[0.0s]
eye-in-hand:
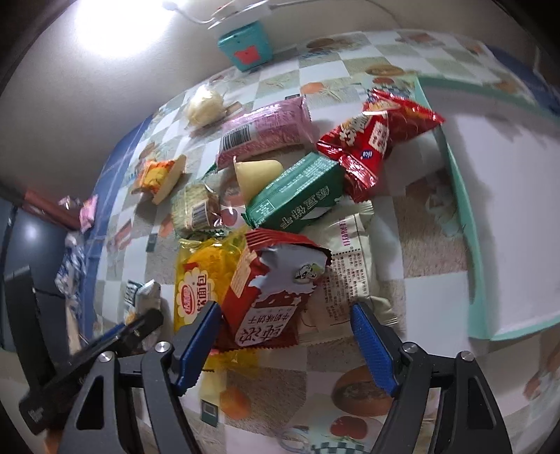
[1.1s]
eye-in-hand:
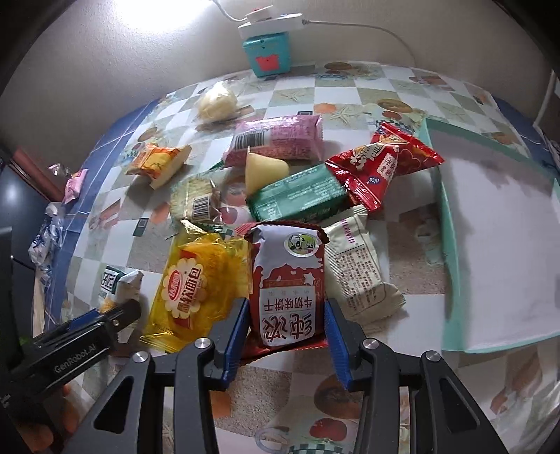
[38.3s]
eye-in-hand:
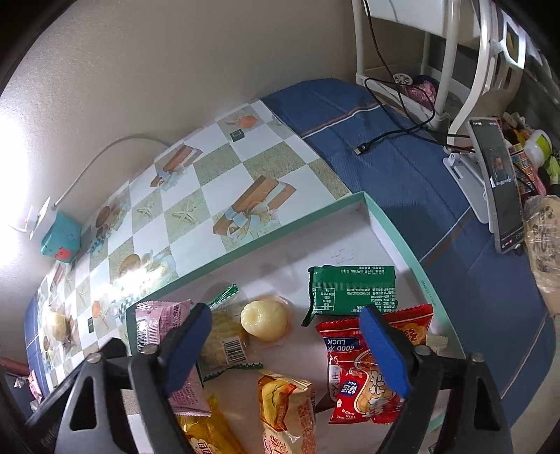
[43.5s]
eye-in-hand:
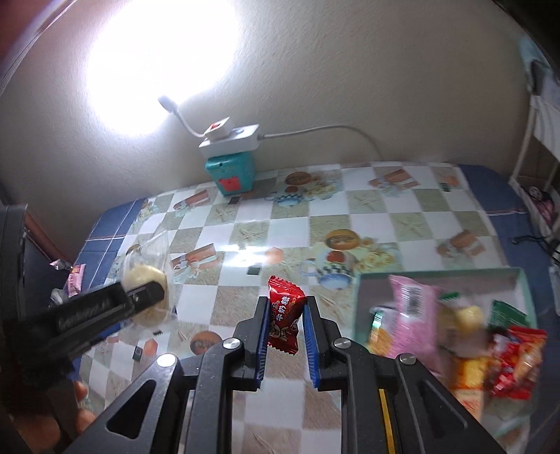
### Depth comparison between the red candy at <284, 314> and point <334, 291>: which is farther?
point <334, 291>

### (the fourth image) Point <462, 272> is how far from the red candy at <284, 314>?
10.0 inches

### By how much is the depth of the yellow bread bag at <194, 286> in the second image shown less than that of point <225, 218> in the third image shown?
4.5 inches

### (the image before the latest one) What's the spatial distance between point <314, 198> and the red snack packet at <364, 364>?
7.0 inches

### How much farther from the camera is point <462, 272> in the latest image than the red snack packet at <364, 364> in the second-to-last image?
4.0 inches

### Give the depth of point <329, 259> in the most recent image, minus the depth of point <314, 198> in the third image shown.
2.4 inches

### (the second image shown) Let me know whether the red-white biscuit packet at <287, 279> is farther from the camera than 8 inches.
no

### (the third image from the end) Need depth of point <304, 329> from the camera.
4.0 inches

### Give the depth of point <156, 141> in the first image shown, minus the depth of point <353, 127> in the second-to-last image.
2.3 inches

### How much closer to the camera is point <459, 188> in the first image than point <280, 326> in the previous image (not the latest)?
2.5 inches

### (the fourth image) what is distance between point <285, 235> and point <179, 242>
8.2 inches

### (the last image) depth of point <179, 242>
15.0 inches

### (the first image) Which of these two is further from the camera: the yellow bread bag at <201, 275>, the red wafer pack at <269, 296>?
the yellow bread bag

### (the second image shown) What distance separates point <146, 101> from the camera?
16.5 inches

